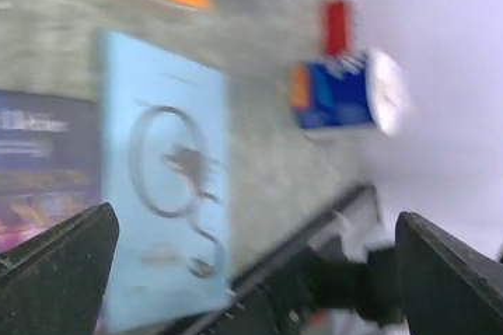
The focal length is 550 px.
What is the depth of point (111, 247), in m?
0.149
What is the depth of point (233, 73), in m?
0.567
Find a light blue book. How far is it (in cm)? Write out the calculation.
Location: (166, 103)
Endpoints: (164, 51), (169, 319)
Apparent span = sqrt((169 - 164)^2 + (319 - 51)^2) = 268 px
Real span ≈ 21.7 cm
Depth = focal length * real span / apparent span = 550 * 21.7 / 268 = 44.5 cm
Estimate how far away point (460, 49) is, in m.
0.817
